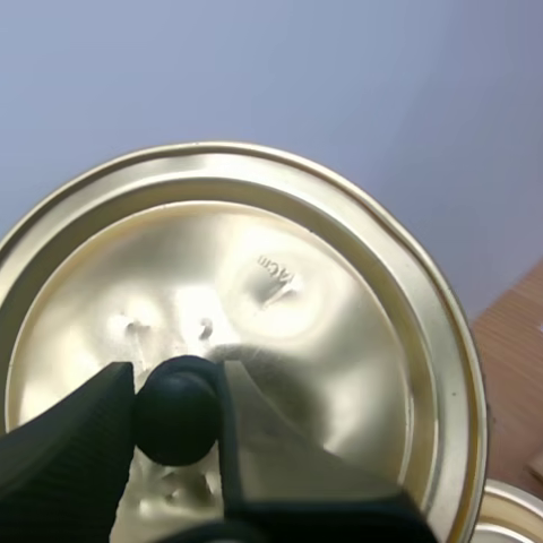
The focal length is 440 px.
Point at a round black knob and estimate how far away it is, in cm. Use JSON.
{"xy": [177, 410], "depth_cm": 11.8}
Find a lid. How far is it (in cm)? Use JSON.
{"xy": [215, 283], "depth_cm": 15.0}
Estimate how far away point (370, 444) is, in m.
0.137
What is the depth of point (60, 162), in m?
0.252
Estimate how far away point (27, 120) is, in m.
0.234
